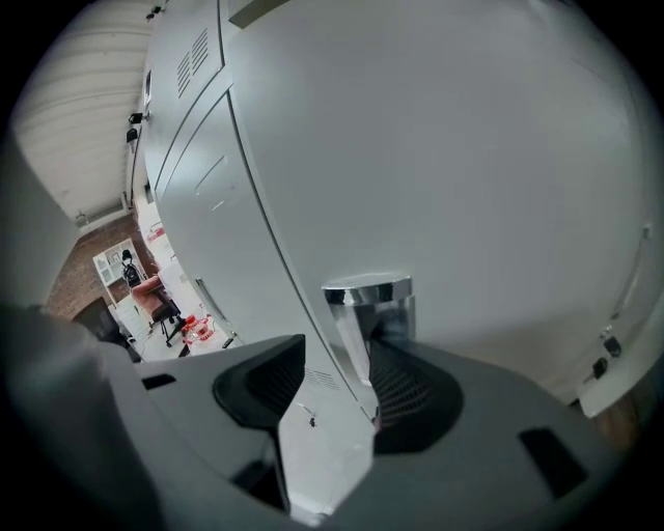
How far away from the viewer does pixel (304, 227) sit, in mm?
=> About 96 mm
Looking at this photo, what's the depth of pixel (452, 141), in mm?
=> About 48 mm
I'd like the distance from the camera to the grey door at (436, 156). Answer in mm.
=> About 54 mm
